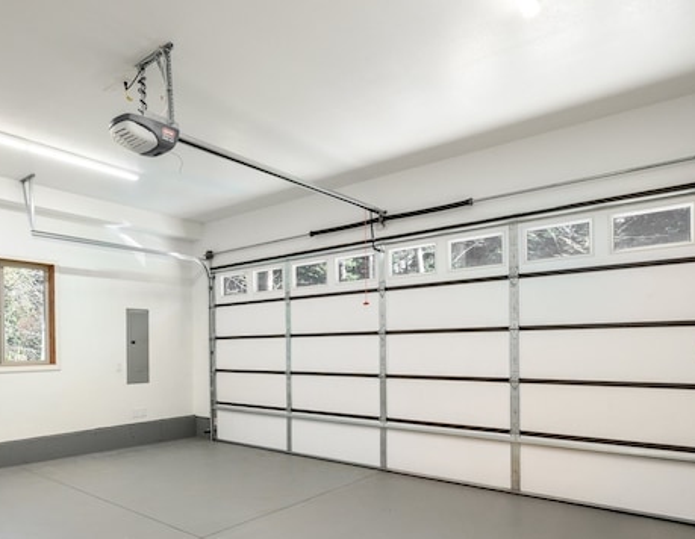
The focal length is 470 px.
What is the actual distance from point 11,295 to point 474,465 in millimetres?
5864

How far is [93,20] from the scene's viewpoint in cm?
281

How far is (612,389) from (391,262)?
2.52m

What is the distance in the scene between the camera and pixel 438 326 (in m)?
5.13

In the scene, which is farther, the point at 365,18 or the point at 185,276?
the point at 185,276

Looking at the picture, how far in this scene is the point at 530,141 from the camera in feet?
15.8

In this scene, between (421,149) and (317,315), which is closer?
(421,149)

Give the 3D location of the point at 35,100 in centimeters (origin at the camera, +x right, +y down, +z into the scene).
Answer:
(-252, -135, 365)

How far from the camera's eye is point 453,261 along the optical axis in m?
5.15

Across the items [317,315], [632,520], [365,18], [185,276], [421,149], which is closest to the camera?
[365,18]

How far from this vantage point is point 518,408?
4.57 meters

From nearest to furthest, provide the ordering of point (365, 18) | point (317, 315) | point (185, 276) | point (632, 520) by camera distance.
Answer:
1. point (365, 18)
2. point (632, 520)
3. point (317, 315)
4. point (185, 276)

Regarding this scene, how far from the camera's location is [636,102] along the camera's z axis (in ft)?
13.9

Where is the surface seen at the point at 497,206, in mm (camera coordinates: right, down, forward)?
(1484, -613, 4921)

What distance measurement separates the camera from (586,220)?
4.47m

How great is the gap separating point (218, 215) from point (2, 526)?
4.86 meters

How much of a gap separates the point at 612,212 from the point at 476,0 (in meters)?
2.38

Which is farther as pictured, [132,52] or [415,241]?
[415,241]

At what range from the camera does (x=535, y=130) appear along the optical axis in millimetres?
4697

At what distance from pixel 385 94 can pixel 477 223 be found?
5.72 feet

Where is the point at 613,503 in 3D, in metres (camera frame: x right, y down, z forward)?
(2.24, 1.99, 4.05)

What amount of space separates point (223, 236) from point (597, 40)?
5.40 m

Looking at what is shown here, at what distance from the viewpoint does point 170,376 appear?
7046 millimetres
